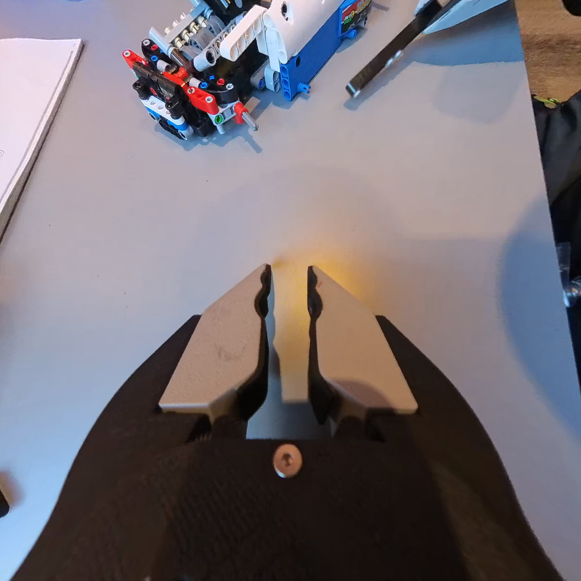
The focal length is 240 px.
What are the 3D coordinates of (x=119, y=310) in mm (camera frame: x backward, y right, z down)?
(-158, -111, 13)

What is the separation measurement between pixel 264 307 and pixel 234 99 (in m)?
0.150

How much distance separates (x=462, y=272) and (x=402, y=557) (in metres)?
0.150

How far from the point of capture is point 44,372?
151 mm

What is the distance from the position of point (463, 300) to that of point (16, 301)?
0.286m

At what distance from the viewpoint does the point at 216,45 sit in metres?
0.157

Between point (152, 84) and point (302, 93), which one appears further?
point (302, 93)

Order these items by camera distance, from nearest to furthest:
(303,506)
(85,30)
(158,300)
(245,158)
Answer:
(303,506) → (158,300) → (245,158) → (85,30)

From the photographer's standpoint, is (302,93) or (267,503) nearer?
(267,503)

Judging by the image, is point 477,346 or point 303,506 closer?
point 303,506

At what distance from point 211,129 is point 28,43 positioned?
20.6 cm

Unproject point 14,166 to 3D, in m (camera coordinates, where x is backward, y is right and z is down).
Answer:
(-0.186, -0.211, -0.095)

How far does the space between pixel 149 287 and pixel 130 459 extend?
0.127 metres

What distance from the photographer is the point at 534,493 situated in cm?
11.9

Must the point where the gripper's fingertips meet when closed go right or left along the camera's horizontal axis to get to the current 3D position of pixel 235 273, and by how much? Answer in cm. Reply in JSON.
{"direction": "left", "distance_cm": 3.5}

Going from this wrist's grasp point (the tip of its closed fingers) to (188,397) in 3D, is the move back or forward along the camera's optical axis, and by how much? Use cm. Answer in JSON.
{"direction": "back", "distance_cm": 8.7}

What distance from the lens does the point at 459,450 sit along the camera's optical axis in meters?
0.055

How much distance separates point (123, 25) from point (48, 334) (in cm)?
27.7

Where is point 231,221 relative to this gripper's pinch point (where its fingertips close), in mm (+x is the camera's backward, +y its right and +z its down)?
(-16, -40, -32)

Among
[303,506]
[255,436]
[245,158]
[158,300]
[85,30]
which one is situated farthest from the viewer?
[85,30]

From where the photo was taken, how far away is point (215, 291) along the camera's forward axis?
156 millimetres

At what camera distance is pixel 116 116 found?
19.7 centimetres

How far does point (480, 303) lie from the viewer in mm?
143

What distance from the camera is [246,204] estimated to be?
17.0 cm

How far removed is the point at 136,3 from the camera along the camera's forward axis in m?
0.228

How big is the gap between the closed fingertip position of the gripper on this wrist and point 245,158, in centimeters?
9.2

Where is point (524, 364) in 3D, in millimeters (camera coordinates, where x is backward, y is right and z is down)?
(-133, 128, 40)
